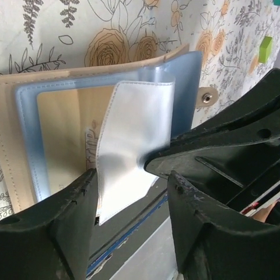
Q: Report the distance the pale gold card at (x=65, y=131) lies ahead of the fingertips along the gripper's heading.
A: 1.2 centimetres
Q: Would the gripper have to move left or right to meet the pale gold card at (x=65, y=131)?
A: left
